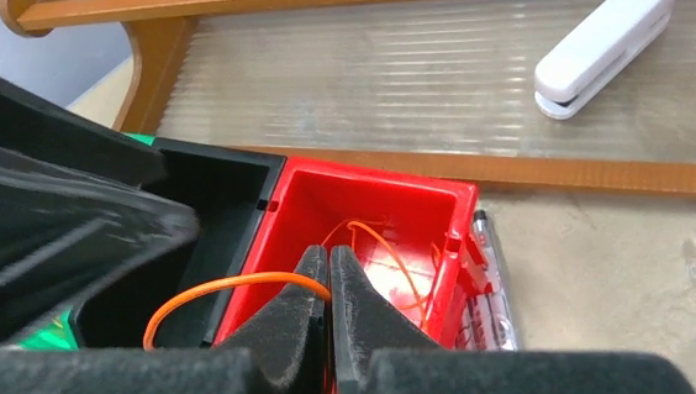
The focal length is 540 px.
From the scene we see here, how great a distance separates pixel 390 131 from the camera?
16.65 inches

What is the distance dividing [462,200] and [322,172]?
8.6 cm

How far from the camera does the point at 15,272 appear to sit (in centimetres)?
16.2

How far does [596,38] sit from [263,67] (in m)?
0.286

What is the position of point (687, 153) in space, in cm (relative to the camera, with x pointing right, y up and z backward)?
(21.4, 2.7, -34.1)

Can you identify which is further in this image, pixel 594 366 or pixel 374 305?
pixel 374 305

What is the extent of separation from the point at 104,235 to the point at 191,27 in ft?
1.372

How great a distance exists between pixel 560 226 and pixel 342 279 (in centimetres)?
27.7

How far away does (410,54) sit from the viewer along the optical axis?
1.466 feet

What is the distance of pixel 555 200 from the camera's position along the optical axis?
358 millimetres

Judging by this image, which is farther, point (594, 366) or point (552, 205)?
point (552, 205)

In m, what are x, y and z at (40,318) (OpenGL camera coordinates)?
(-0.100, -0.039, -0.171)

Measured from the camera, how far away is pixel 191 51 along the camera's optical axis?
54.1cm

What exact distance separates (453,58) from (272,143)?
16.5 cm

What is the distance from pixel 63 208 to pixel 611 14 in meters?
0.328

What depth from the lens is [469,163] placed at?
364mm

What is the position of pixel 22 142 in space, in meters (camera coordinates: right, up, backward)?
(-0.124, 0.021, -0.199)

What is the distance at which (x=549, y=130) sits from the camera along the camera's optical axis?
14.89 inches

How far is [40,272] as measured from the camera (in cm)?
16.8

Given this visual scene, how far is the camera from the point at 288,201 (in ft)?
1.057

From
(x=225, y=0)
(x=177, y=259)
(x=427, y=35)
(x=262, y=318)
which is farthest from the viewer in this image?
(x=427, y=35)

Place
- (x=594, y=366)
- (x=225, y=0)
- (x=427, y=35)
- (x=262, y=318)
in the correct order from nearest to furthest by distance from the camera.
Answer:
(x=594, y=366) < (x=262, y=318) < (x=225, y=0) < (x=427, y=35)

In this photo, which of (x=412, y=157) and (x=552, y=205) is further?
(x=412, y=157)
